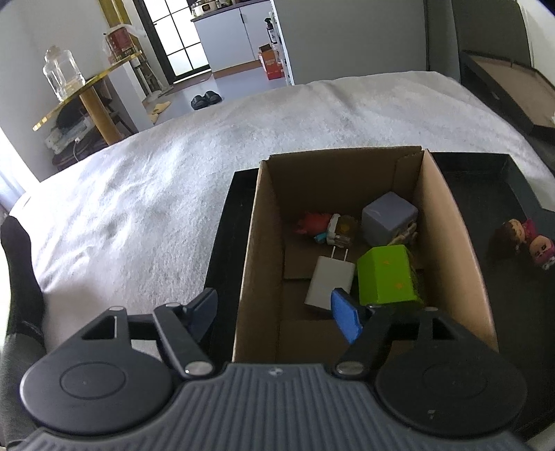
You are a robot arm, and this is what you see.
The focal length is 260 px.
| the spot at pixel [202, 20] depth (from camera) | 172 cm. |
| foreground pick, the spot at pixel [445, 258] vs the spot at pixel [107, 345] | The spot at pixel [107, 345]. |
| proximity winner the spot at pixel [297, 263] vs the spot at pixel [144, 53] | The spot at pixel [297, 263]. |
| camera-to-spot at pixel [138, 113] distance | 145 cm. |
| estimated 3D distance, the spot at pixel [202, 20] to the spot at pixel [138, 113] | 120 cm. |
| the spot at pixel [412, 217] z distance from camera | 20 cm. |
